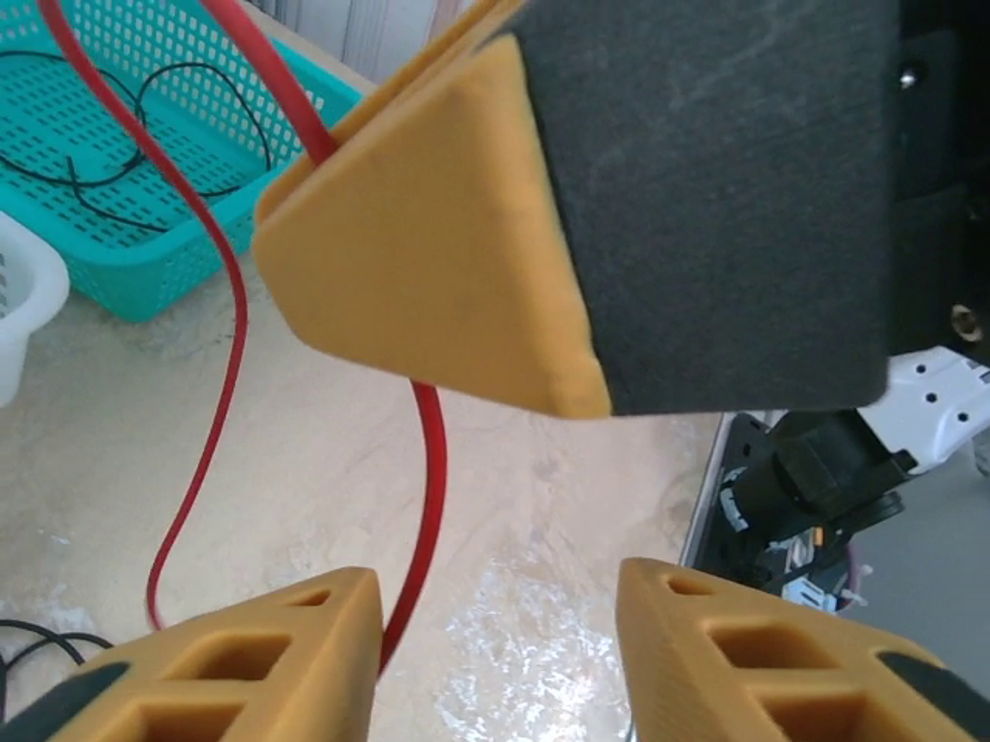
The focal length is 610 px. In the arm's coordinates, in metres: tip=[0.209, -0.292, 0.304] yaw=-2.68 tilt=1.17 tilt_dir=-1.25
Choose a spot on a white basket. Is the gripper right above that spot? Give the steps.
White basket: at (33, 269)
Going straight down, the gripper lands at: (494, 587)
Error right in the image ~ -0.185 m
Error up in the image ~ 0.192 m
Image right, in the arm's axes = (cos(yaw), sin(yaw)) = (cos(-2.68), sin(-2.68)) = (-0.895, -0.445)
Image up, in the arm's axes = (-sin(yaw), cos(yaw)) = (0.445, -0.895)
Move = error right * image right + error up * image up = -0.185 * (-0.895, -0.445) + 0.192 * (0.445, -0.895) = (0.251, -0.090) m
Goal = tip + move = (0.209, -0.292) + (0.251, -0.090) = (0.460, -0.382) m
Distance to move = sqrt(0.251**2 + (-0.090)**2) = 0.267 m
Lined up (within 0.02 m)? 0.267 >= 0.02, so no
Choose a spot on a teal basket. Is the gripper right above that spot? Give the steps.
Teal basket: at (132, 269)
Going straight down, the gripper lands at: (494, 587)
Error right in the image ~ -0.146 m
Error up in the image ~ 0.211 m
Image right, in the arm's axes = (cos(yaw), sin(yaw)) = (cos(-2.68), sin(-2.68)) = (-0.895, -0.445)
Image up, in the arm's axes = (-sin(yaw), cos(yaw)) = (0.445, -0.895)
Move = error right * image right + error up * image up = -0.146 * (-0.895, -0.445) + 0.211 * (0.445, -0.895) = (0.225, -0.124) m
Goal = tip + move = (0.209, -0.292) + (0.225, -0.124) = (0.434, -0.416) m
Distance to move = sqrt(0.225**2 + (-0.124)**2) = 0.257 m
Lined up (within 0.02 m)? 0.257 >= 0.02, so no
